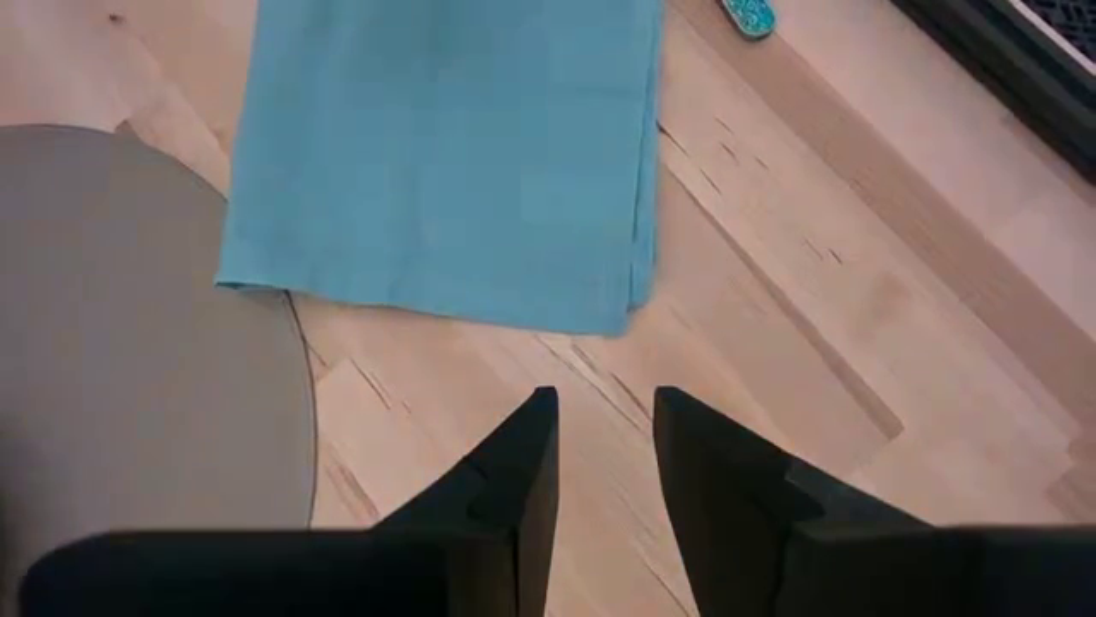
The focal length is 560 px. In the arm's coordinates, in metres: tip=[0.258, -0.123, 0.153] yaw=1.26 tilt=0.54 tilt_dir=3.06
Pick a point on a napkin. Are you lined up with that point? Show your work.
Napkin: at (456, 155)
Going straight down, the gripper lands at: (618, 406)
Error right in the picture ≈ -0.083 m
Error up in the picture ≈ 0.131 m
Picture right, in the arm's axes = (cos(yaw), sin(yaw)) = (cos(1.26), sin(1.26)) = (0.306, 0.952)
Picture up, in the arm's axes = (-sin(yaw), cos(yaw)) = (-0.952, 0.306)
Move = error right × picture right + error up × picture up = -0.083 × (0.306, 0.952) + 0.131 × (-0.952, 0.306) = (-0.150, -0.039) m
Goal = tip + move = (0.258, -0.123) + (-0.150, -0.039) = (0.108, -0.162) m
Length of the move = √((-0.150)² + (-0.039)²) = 0.155 m
Lined up (within 0.02 m)? 0.155 ≥ 0.02, so no
